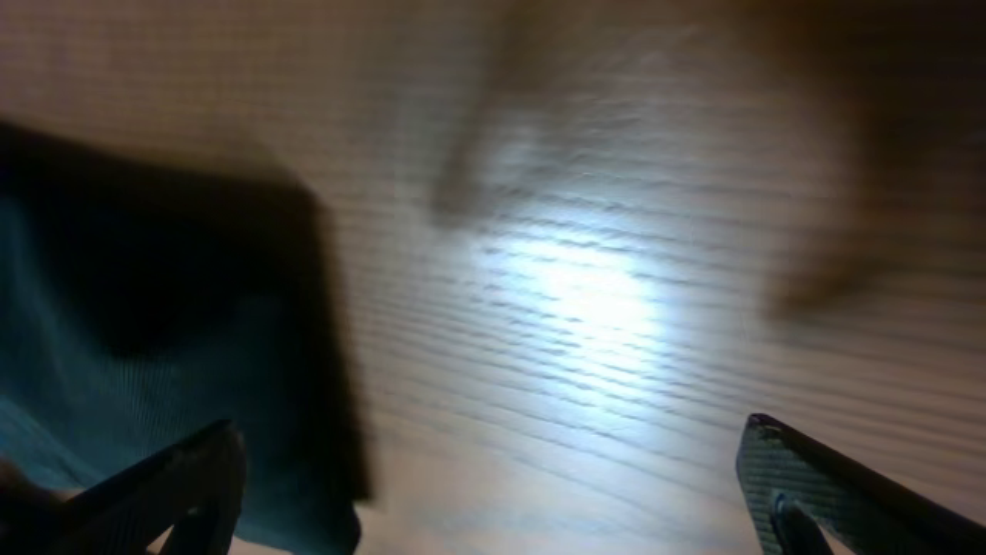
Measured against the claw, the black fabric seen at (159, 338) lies left.
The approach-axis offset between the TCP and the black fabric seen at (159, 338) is 5.8 cm.
